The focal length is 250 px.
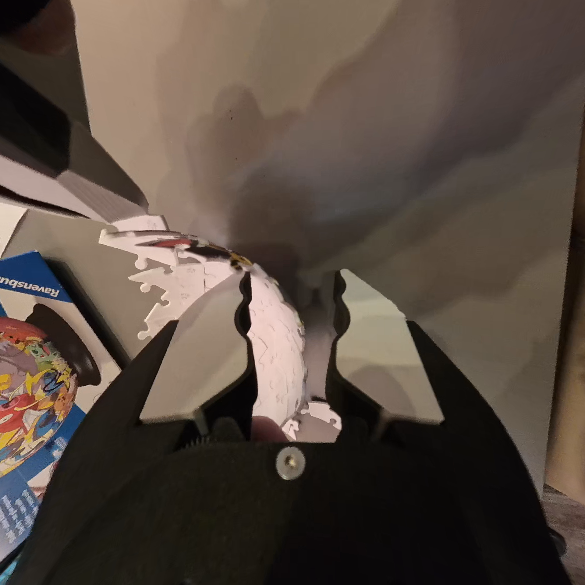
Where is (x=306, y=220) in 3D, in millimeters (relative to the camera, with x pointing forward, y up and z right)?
(137, 40, 8)

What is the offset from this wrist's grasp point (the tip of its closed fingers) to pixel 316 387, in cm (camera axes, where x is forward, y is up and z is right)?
(4.7, -8.4, 1.8)

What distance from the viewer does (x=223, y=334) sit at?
0.278 ft

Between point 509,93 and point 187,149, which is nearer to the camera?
point 509,93

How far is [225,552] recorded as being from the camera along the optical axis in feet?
0.127

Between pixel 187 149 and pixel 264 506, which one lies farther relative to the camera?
pixel 187 149

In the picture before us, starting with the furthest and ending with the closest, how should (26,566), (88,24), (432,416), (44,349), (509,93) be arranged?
(44,349) > (88,24) > (509,93) > (432,416) > (26,566)

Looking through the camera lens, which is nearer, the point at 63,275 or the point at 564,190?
the point at 564,190

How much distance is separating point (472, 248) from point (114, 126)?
208mm

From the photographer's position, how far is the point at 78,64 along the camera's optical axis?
69 mm

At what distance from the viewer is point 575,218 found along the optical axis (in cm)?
11.6

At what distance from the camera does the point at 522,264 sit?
11.6 cm

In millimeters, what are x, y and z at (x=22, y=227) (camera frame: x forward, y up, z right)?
(206, 55, -226)

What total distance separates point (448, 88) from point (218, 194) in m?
0.118

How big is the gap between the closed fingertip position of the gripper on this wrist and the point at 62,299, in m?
0.202

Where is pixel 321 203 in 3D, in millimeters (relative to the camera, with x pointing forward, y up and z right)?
(130, 47, 15)

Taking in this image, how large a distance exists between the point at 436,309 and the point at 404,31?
0.406ft

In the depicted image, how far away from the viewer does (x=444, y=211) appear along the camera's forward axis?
116mm

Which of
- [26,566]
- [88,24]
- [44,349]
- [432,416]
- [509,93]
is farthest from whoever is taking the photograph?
[44,349]

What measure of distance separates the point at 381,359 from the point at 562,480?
0.210m

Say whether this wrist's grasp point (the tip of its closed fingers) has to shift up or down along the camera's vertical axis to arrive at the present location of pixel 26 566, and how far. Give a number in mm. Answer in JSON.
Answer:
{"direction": "down", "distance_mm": 55}

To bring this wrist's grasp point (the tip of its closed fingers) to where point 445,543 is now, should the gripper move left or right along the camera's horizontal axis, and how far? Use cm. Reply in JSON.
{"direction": "right", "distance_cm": 2.4}

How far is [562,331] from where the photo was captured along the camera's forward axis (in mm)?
140

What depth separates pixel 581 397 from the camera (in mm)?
142

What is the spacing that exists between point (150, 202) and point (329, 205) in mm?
117

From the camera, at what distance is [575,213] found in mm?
114

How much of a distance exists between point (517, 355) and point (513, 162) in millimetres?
100
